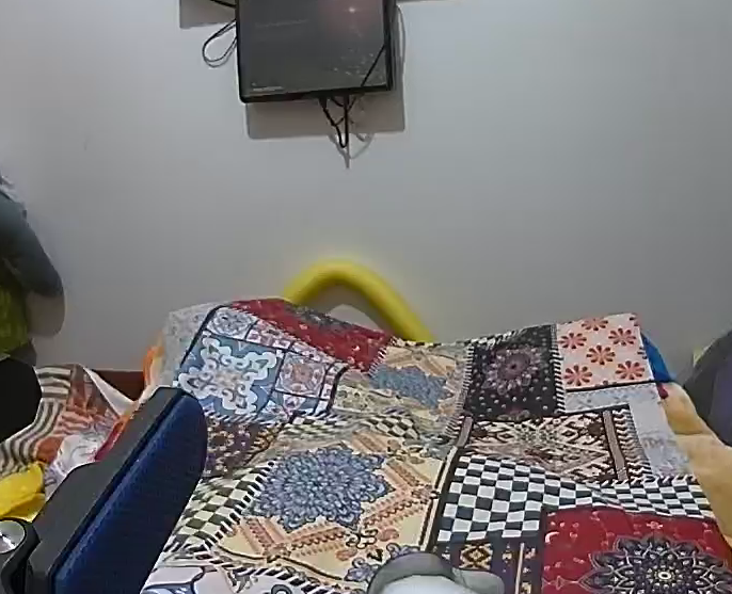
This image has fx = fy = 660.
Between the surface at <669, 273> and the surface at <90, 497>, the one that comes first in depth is the surface at <90, 497>.
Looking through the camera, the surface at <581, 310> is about 1.67 m away.
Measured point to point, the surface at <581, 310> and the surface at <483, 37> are 0.75 m apart.
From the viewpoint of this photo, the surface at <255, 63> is 1.55 m away.
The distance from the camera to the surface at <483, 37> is 1.51 m.
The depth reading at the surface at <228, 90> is 1.66 m.
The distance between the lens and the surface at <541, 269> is 1.66 m.
